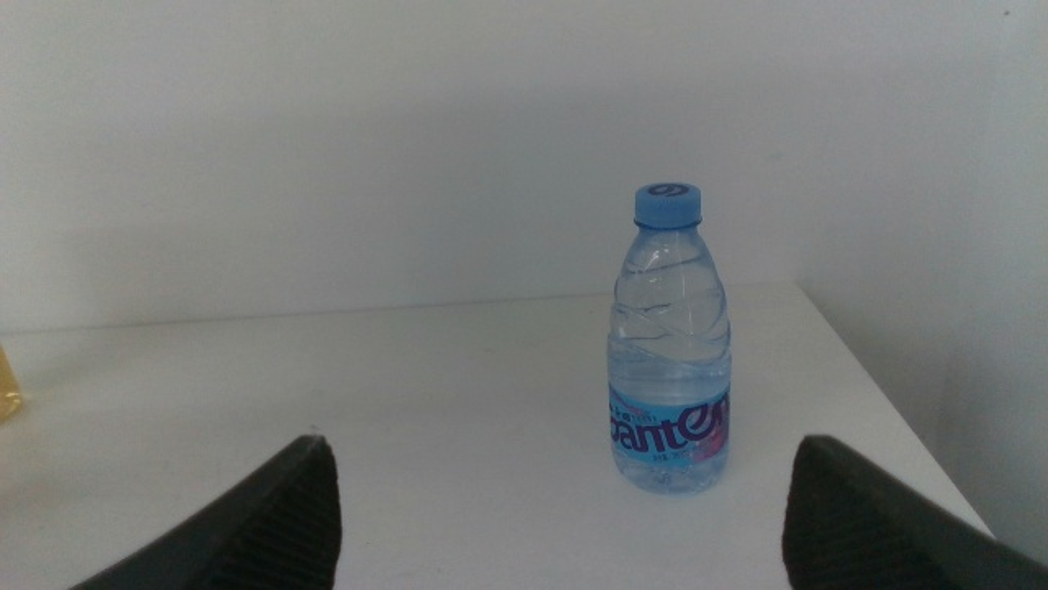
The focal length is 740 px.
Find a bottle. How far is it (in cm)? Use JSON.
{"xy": [672, 328], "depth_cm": 36.8}
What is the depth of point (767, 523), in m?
0.388
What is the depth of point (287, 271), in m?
0.661
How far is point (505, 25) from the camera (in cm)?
56.9
